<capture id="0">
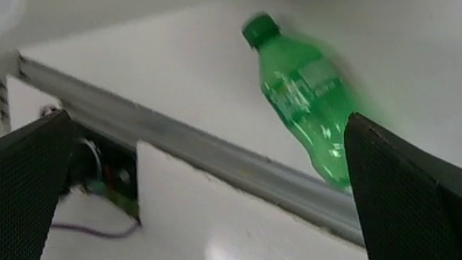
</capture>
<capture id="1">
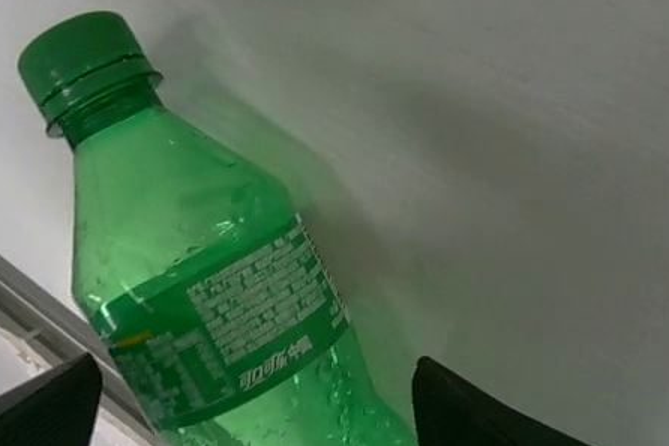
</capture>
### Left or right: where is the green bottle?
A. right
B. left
B. left

